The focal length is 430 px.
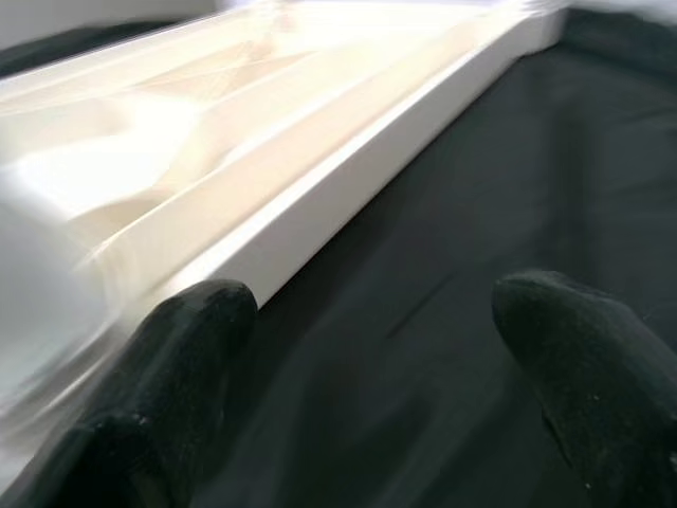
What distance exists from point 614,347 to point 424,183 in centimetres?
17.2

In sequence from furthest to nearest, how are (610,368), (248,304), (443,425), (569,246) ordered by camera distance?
(569,246)
(443,425)
(248,304)
(610,368)

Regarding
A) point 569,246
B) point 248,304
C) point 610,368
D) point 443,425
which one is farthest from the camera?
point 569,246

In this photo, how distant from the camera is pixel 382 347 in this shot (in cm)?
16.0

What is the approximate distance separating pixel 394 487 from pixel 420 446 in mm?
15

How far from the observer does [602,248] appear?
7.28 inches

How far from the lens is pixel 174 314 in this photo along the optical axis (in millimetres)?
76

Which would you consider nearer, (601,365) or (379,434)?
(601,365)

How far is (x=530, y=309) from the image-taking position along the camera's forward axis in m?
0.086

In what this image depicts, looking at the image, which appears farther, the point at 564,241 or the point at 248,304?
the point at 564,241

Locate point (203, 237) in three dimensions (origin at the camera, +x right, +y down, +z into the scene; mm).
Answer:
(-46, -4, 145)

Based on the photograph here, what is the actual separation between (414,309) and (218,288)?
9.9cm

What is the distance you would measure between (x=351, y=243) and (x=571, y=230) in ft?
0.334

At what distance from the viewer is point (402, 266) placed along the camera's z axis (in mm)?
188

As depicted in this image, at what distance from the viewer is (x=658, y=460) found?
2.20 inches

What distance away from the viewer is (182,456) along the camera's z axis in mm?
66

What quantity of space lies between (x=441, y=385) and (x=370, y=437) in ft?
0.100

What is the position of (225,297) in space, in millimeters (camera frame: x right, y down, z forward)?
(-23, 10, 88)

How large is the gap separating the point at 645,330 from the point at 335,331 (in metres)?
0.109

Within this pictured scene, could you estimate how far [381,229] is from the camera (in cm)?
20.4

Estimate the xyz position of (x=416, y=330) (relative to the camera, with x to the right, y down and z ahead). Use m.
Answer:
(0.030, 0.032, 0.164)

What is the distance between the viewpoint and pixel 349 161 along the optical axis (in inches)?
6.94
